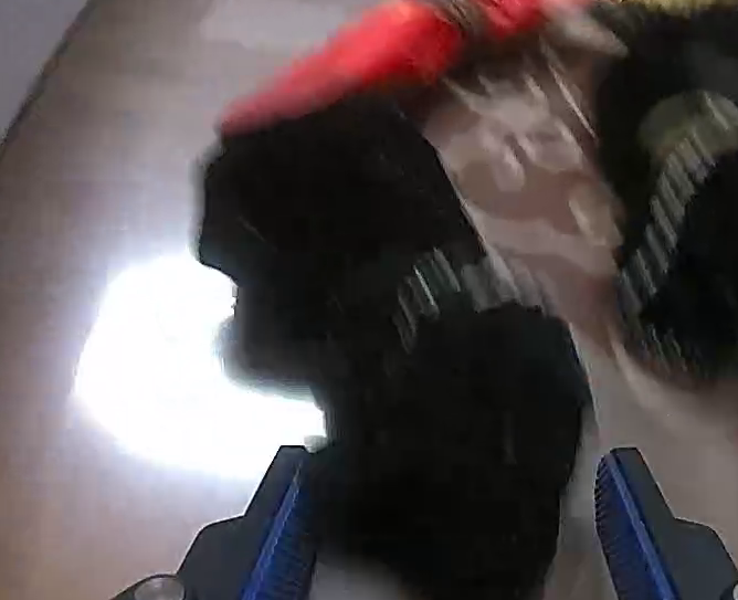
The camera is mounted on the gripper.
What's the range from the camera to the point at column 720, row 465 in centimeters? Reply in plain English. -> The point at column 720, row 465 sits about 14.5 cm away.
how far away is the point at column 307, row 556 from the camera in this shot
Measure in centimeters. Reply in plain English. -> Roughly 11.5 cm.
Say how far the point at column 706, row 406 is from the point at column 140, row 344. Measure in centimeters. Reply in plain English. -> Straight line: 13.8 cm.
Quick one: depth of the point at column 706, row 406 in centimeters? Reply in plain English. -> About 15.3 cm from the camera.
